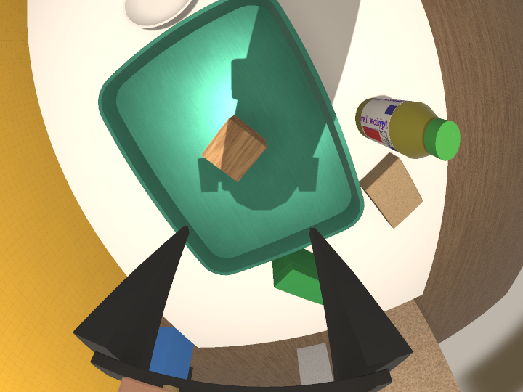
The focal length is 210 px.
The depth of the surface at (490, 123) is 32 in.
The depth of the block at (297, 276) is 10 in.
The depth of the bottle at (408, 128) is 5 in.
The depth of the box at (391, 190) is 9 in.
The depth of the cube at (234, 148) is 7 in.
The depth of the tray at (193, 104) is 8 in.
